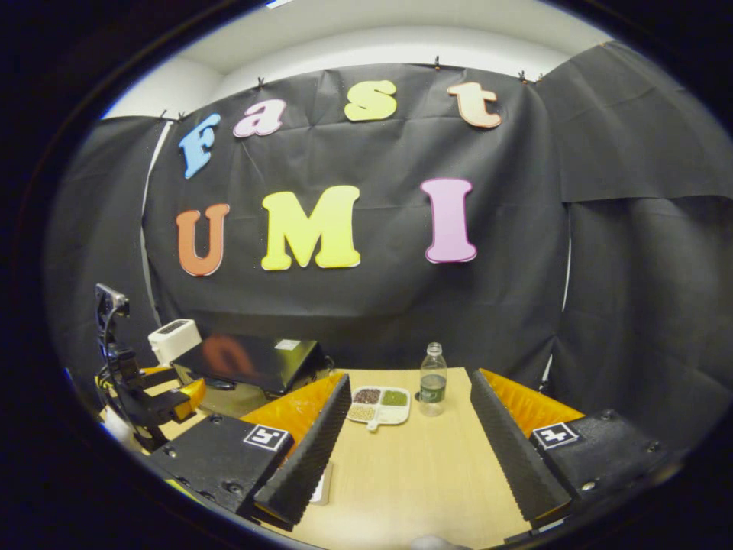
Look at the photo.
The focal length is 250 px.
1. Compute the depth of the white divided tray @ (380,406) in camera coordinates.
53.0 centimetres.
2. Compute the depth of the oven @ (253,363) in camera coordinates.
47.3 centimetres.
3. What's the z-distance of the plastic bottle @ (433,389) from the camera?
48.6 centimetres.
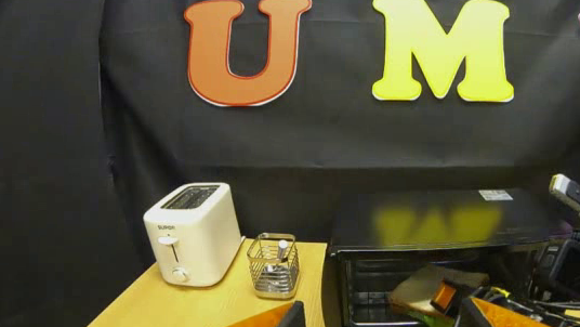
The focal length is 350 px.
4. Compute the depth of the table @ (198,318) in camera coordinates.
47.7 centimetres.
5. Compute the depth of pixel (229,132) in camera coordinates.
76.6 centimetres.
6. What's the z-distance of the electric oven @ (436,236) from the camera?
34.8 centimetres.
